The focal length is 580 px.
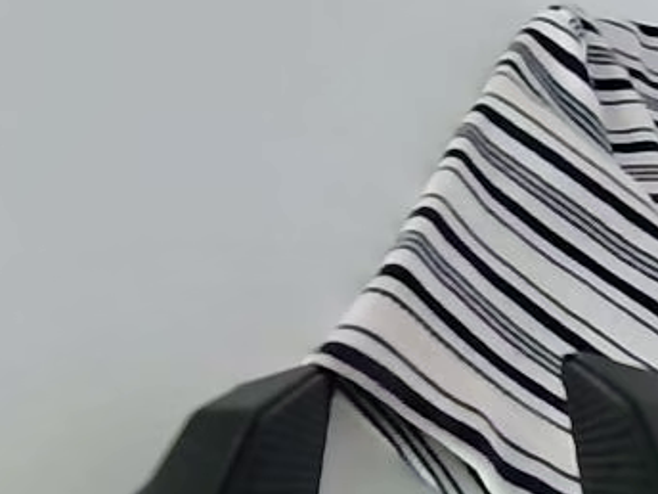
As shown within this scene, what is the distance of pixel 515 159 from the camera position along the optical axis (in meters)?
0.160

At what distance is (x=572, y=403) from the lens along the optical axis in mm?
83

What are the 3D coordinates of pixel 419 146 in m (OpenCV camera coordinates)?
(0.023, -0.025, 0.152)

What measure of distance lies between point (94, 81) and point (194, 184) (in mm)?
27

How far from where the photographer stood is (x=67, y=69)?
4.99 inches

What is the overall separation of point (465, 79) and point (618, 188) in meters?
0.055

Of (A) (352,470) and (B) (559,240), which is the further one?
(B) (559,240)

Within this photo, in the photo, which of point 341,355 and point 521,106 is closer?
point 341,355

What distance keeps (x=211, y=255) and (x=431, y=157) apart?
65mm

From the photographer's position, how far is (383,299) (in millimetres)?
120

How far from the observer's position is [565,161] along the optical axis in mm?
165

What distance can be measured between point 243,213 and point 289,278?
16mm

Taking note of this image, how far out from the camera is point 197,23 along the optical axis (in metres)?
0.144

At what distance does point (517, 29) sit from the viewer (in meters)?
0.196

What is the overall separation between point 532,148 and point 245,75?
0.258ft

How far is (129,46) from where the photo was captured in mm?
135

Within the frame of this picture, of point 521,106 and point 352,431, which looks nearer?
point 352,431

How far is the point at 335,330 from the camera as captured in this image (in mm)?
113

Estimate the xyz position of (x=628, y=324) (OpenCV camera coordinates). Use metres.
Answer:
(0.076, 0.019, 0.138)

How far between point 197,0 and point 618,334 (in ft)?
0.412

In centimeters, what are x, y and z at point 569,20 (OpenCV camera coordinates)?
(7.8, -7.3, 19.7)
